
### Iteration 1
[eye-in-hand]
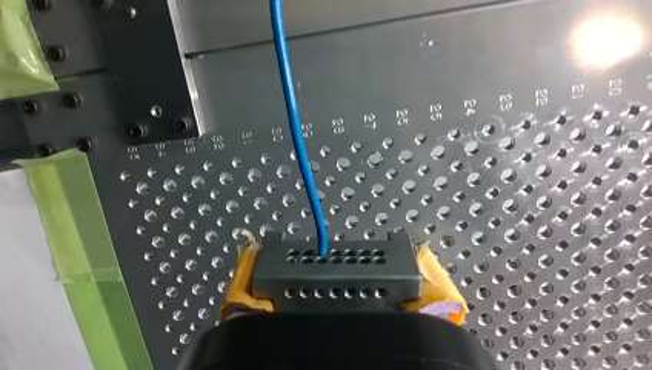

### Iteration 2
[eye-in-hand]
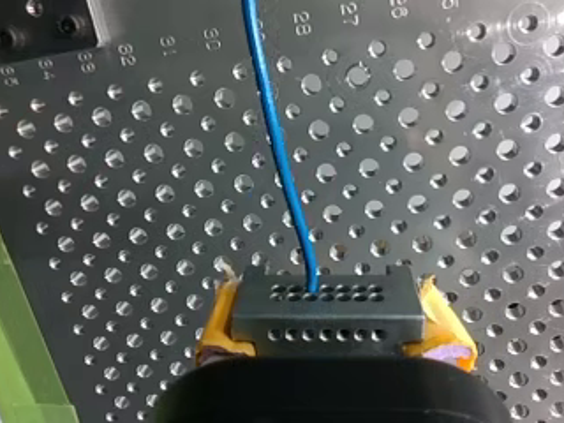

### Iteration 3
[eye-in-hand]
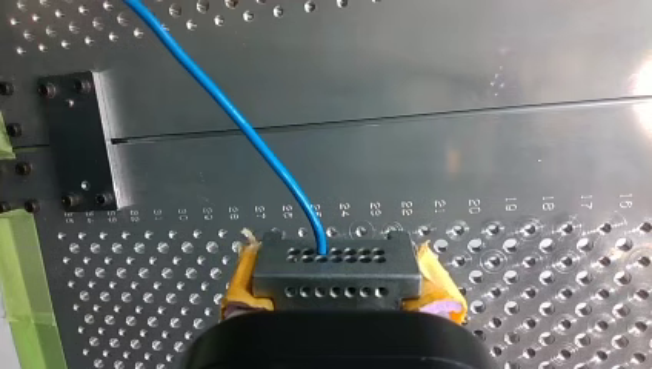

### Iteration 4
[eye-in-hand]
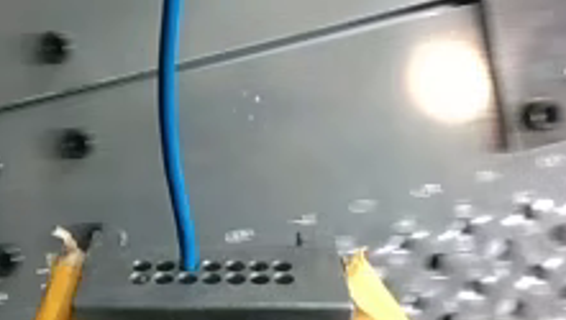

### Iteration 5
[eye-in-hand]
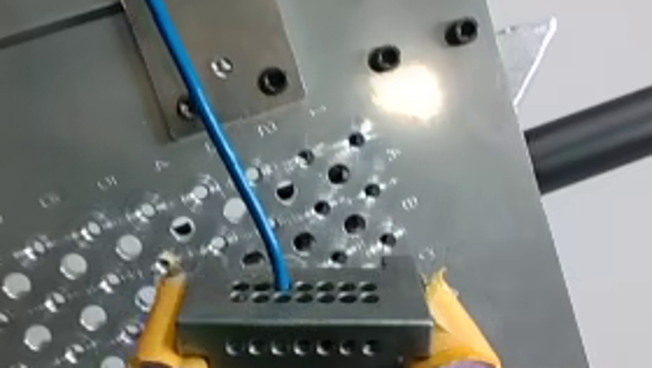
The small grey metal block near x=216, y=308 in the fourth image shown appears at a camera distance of 11.0 centimetres.
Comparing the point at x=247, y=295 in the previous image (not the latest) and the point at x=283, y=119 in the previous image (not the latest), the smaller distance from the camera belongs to the point at x=247, y=295 in the previous image (not the latest).
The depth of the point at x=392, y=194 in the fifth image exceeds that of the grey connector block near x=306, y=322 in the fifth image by 15.2 centimetres.
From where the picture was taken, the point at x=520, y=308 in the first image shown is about 31.3 centimetres away.
